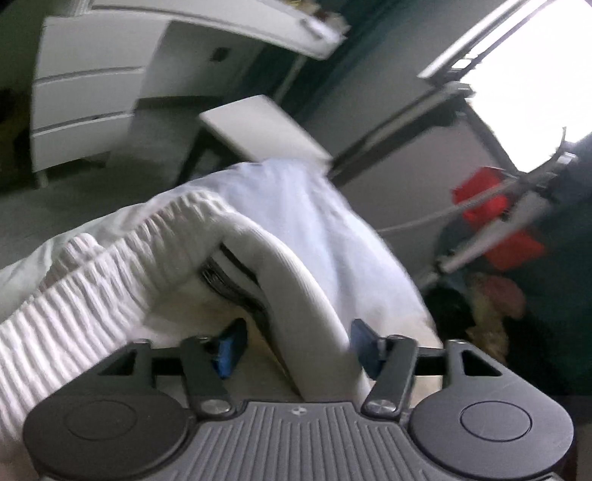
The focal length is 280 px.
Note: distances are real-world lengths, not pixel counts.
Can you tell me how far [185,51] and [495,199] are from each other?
140.8 cm

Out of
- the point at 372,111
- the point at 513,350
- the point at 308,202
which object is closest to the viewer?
the point at 308,202

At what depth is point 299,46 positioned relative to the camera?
0.985 meters

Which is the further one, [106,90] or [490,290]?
[490,290]

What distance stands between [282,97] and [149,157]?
0.757m

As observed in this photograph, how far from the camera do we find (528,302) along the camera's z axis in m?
0.996

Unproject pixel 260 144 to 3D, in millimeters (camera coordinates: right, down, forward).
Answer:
(-103, -280, 796)

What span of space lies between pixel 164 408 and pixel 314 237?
9.63 inches

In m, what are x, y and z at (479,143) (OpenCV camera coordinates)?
(0.829, -0.453, 1.043)

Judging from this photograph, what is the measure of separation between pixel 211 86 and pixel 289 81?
0.465 metres

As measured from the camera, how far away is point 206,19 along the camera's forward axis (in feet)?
2.059

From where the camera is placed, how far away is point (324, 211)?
0.348 m

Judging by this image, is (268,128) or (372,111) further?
(372,111)

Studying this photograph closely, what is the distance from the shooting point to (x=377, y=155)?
0.618 meters

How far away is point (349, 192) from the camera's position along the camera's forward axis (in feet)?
4.808

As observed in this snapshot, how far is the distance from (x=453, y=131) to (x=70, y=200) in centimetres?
157.9

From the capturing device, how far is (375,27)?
1007 millimetres

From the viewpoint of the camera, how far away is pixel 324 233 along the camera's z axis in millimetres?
305

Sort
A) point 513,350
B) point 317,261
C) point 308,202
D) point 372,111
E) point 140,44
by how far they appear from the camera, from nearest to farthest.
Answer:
point 317,261 → point 308,202 → point 140,44 → point 513,350 → point 372,111

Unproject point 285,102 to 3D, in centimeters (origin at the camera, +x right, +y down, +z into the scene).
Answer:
(-5.9, -74.8, 140.7)

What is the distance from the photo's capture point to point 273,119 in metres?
0.934

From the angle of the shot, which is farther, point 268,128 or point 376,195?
point 376,195

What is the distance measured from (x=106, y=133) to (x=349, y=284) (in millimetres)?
930
